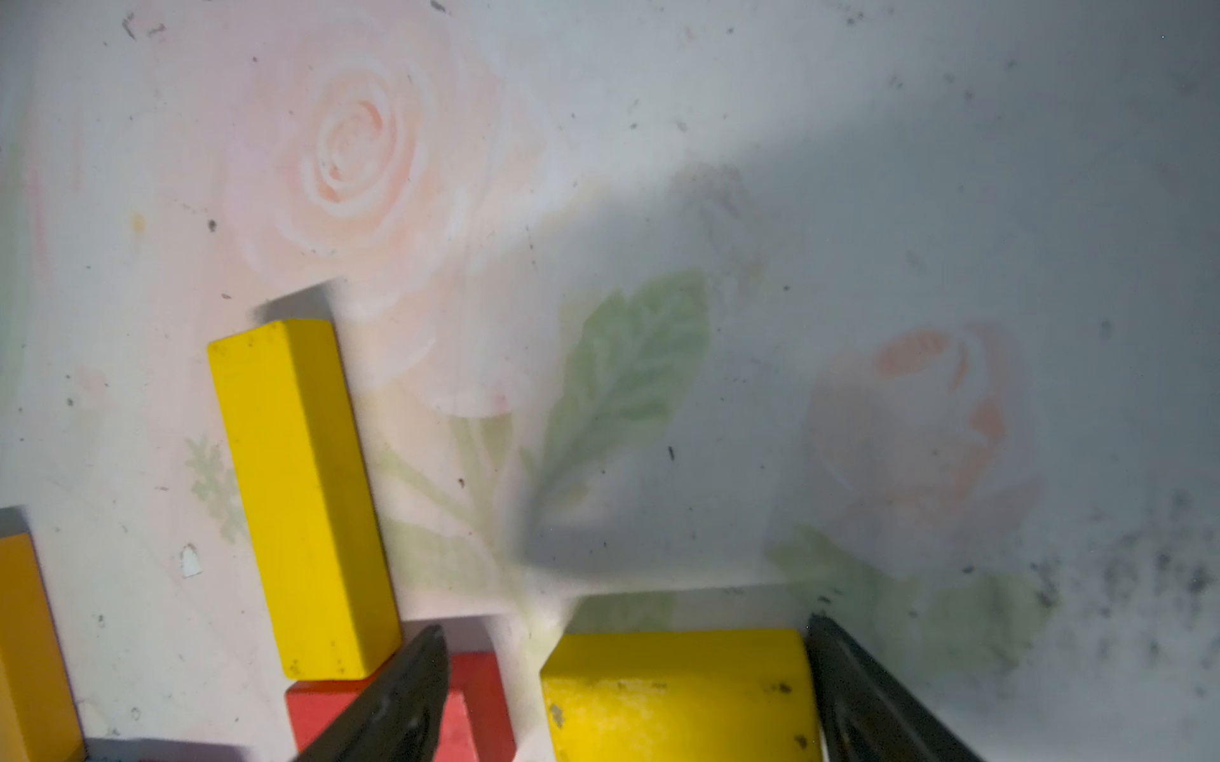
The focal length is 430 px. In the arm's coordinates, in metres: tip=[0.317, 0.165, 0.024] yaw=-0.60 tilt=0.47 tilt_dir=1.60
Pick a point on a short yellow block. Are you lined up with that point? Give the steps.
Short yellow block: pixel (682, 693)
Where the gripper would land: (628, 604)
Offset right in the picture: about 0.015 m
Offset up in the picture: about -0.008 m
Picture right, in the arm's axes = (cos(yaw), sin(yaw)) = (cos(-0.60), sin(-0.60)) = (0.825, -0.565)
Picture up, in the arm's axes = (-sin(yaw), cos(yaw)) = (0.565, 0.825)
Move = offset right * picture right + offset up * picture up = 0.015 * (0.825, -0.565) + (-0.008) * (0.565, 0.825) = (0.008, -0.015) m
Goal = tip + move = (0.317, 0.165) + (0.008, -0.015) = (0.325, 0.150) m
Length of the move = sqrt(0.008^2 + (-0.015)^2) = 0.017 m
Lined up (within 0.02 m)? 0.017 < 0.02, so yes
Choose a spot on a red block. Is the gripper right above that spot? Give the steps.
Red block: pixel (474, 700)
Where the gripper would land: (628, 604)
Offset right in the picture: about -0.037 m
Offset up in the picture: about -0.024 m
Picture right, in the arm's axes = (cos(yaw), sin(yaw)) = (cos(-0.60), sin(-0.60)) = (0.825, -0.565)
Picture up, in the arm's axes = (-sin(yaw), cos(yaw)) = (0.565, 0.825)
Move = offset right * picture right + offset up * picture up = -0.037 * (0.825, -0.565) + (-0.024) * (0.565, 0.825) = (-0.044, 0.001) m
Goal = tip + move = (0.317, 0.165) + (-0.044, 0.001) = (0.273, 0.166) m
Length of the move = sqrt((-0.044)^2 + 0.001^2) = 0.044 m
Lined up (within 0.02 m)? 0.044 >= 0.02, so no
